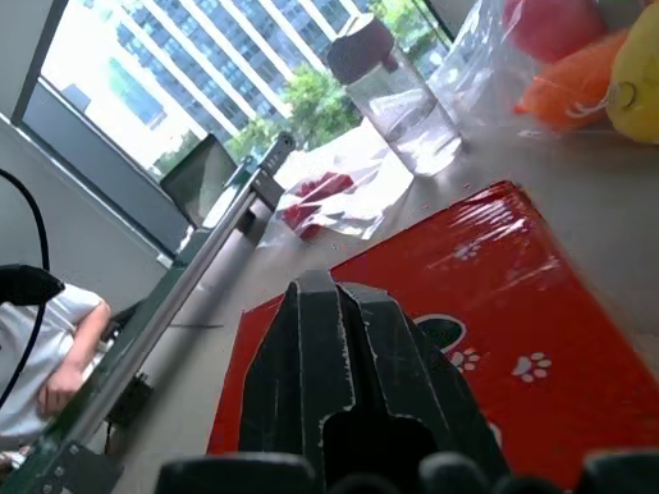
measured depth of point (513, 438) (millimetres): 141
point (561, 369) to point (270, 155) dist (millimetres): 685
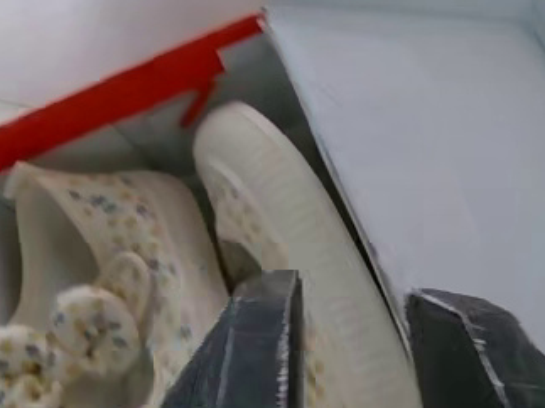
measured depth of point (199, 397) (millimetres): 67
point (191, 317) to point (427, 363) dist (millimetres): 128
